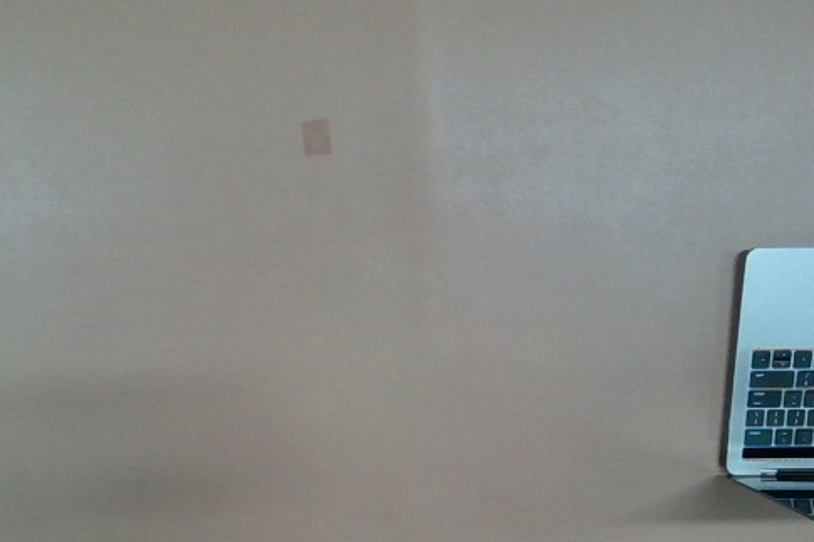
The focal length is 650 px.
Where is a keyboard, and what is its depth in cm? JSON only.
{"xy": [809, 393], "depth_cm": 59.7}
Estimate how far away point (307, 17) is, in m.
0.553
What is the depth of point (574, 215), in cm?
57.8
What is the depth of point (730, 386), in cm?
60.0
